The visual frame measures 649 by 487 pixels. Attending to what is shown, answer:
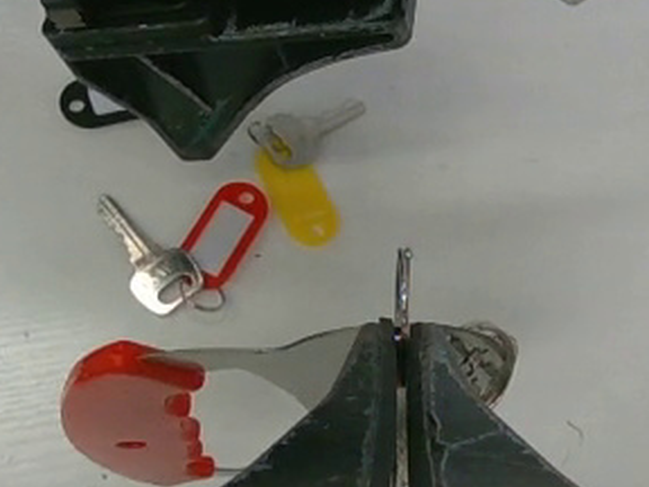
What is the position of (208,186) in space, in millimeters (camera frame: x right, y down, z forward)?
(-45, -23, 354)

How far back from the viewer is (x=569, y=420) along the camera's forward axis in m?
0.346

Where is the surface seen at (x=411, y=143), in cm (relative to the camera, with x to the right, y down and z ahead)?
(3.8, -4.4, 38.2)

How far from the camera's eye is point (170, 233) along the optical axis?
0.343 m

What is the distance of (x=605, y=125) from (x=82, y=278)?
0.805 feet

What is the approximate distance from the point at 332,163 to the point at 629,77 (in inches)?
6.54

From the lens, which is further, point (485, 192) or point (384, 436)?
point (485, 192)

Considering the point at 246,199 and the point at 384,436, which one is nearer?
the point at 384,436

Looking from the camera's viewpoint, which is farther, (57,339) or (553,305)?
(553,305)

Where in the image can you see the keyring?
(404, 289)

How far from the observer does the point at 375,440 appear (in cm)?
9.4

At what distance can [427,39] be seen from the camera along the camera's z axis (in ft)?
1.334

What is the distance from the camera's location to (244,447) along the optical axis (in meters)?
0.317

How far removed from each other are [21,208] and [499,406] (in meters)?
0.196

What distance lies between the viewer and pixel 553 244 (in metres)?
0.378

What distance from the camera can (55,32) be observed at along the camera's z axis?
0.242 meters

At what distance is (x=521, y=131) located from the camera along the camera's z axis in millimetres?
398

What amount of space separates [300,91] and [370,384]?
0.924 feet
